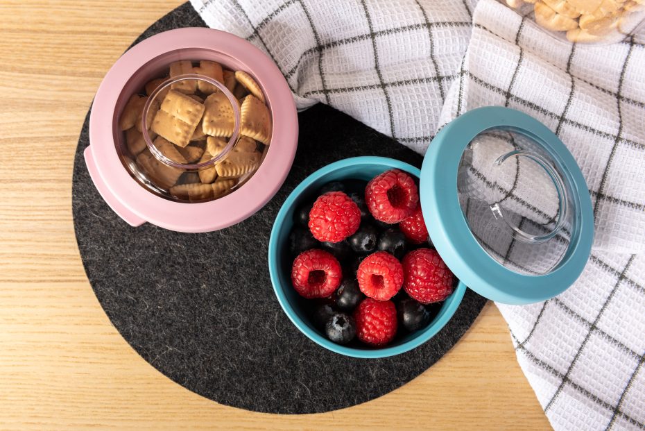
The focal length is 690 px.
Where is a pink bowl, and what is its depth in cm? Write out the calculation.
Position in the image: (150, 67)
Edge pixels: (100, 192), (277, 69)
Span in pixels = sqrt((277 - 100)**2 + (192 - 69)**2) = 216 px
Physical span ~ 9.7 cm
Depth = focal length * physical span / span in pixels = 690 * 9.7 / 216 = 31.0 cm
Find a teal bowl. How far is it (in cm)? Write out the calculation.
Position in the image: (285, 262)
Edge pixels: (307, 177), (379, 356)
Span in pixels = sqrt((379 - 307)**2 + (356 - 177)**2) = 193 px
Physical span ~ 9.1 cm
Depth = focal length * physical span / span in pixels = 690 * 9.1 / 193 = 32.5 cm
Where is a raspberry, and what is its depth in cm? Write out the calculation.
Position in the image: (426, 276)
Edge pixels: (413, 250), (440, 300)
Span in pixels = sqrt((440 - 413)**2 + (300 - 250)**2) = 57 px
Physical span ~ 2.6 cm
Depth = focal length * physical span / span in pixels = 690 * 2.6 / 57 = 31.5 cm
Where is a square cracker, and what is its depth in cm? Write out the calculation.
Position in the image: (177, 118)
Edge pixels: (168, 140), (186, 96)
Span in pixels = sqrt((186 - 168)**2 + (140 - 96)**2) = 48 px
Physical span ~ 2.1 cm
Depth = focal length * physical span / span in pixels = 690 * 2.1 / 48 = 30.2 cm
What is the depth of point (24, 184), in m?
0.354
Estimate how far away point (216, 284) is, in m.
0.351
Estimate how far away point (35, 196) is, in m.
0.354
